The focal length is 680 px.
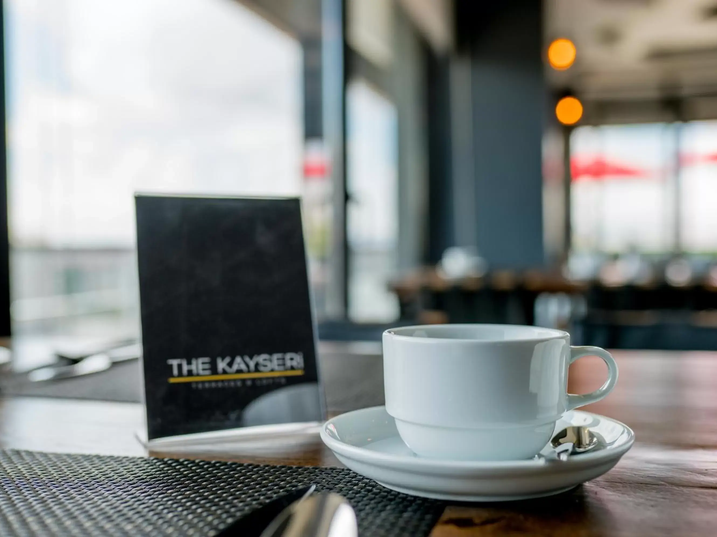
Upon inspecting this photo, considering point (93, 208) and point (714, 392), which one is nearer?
point (714, 392)

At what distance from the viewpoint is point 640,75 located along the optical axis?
334 inches

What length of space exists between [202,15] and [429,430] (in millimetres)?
3522

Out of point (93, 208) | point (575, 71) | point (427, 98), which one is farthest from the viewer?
point (575, 71)

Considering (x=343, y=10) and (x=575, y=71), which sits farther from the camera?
(x=575, y=71)

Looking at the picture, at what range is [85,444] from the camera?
0.56 m

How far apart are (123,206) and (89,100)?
827 millimetres

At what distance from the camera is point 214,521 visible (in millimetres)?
373

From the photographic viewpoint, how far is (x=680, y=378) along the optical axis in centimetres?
90

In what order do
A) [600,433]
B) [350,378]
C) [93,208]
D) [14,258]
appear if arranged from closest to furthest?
[600,433] → [350,378] → [14,258] → [93,208]

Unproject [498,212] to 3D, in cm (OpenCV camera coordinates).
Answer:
(112, -45, 543)

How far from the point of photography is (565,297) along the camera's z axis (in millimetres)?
6640

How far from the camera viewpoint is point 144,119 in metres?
3.71

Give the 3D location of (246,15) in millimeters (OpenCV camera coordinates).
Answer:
(-553, -1260, 3379)

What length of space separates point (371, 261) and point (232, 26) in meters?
1.62

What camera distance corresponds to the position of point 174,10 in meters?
3.54

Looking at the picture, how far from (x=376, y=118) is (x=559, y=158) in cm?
566

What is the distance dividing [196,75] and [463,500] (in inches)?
147

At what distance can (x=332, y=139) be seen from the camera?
3.61 meters

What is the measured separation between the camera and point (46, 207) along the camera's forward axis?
2.85 m

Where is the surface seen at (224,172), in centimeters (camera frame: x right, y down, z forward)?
(-75, -54, 385)

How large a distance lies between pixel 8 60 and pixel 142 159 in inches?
77.3

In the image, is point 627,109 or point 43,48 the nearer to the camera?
point 43,48
